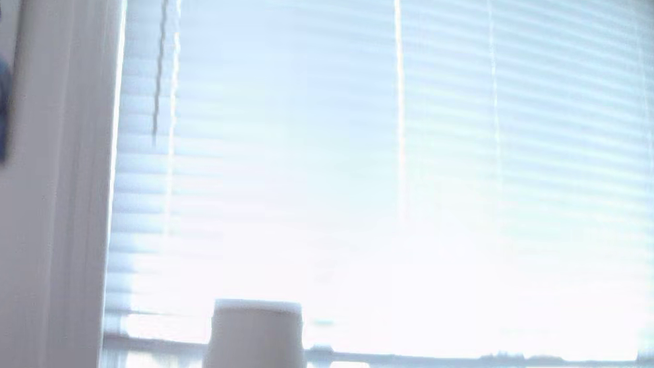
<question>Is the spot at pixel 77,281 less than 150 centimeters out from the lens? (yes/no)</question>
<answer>yes</answer>
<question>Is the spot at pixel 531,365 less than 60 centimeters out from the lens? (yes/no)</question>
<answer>no</answer>
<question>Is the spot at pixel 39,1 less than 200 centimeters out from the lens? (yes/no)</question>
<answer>yes</answer>
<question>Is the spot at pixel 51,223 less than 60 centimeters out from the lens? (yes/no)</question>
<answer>no</answer>
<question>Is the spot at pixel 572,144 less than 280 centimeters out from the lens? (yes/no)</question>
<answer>yes</answer>
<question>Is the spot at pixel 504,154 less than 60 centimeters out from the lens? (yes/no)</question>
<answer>no</answer>
